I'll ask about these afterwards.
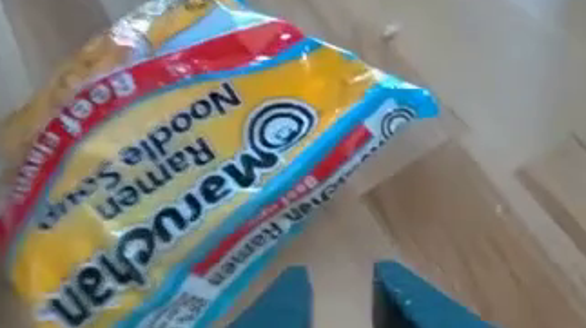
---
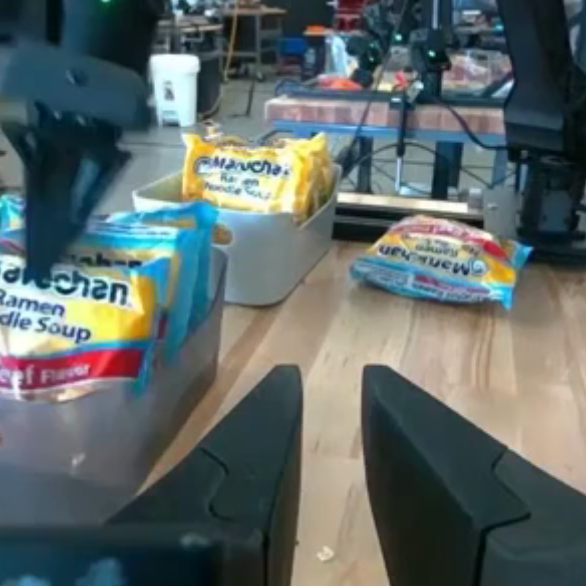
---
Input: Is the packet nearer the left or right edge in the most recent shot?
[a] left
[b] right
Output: [b]
